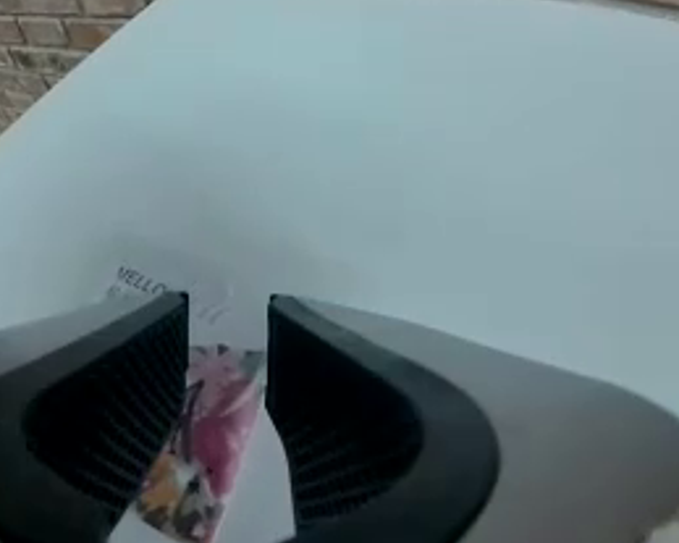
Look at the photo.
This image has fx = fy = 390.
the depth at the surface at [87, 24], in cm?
About 35.8 centimeters.
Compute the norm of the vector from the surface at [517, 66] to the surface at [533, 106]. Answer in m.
About 0.036 meters.
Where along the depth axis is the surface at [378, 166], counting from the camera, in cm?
About 17.8 centimeters.
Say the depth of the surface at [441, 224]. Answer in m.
About 0.165 meters.
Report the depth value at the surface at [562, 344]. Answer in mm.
About 141 millimeters.
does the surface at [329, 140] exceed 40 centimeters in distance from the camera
No.
